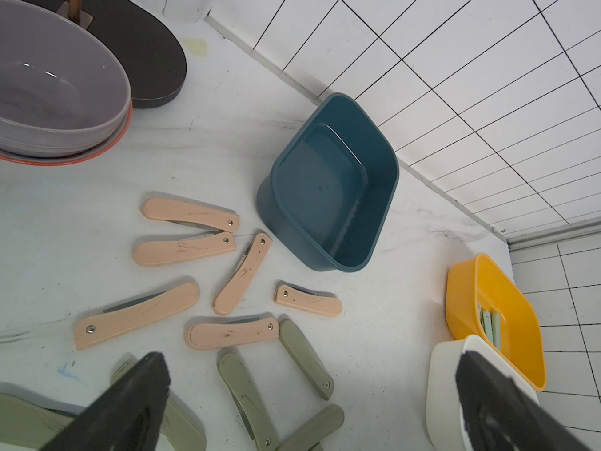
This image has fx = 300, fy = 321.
Operator: What is the remaining forward travel for the fingers to reach the grey bowl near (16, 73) (cm)? Round it.
Robot: 19
Operator: Which way, up or down in the wrist camera picture, should the jaws move so they point straight at the grey bowl?
Robot: up
Operator: teleop check: sideways distance from claw to the grey bowl (cm)? Round it.
Robot: left: 23
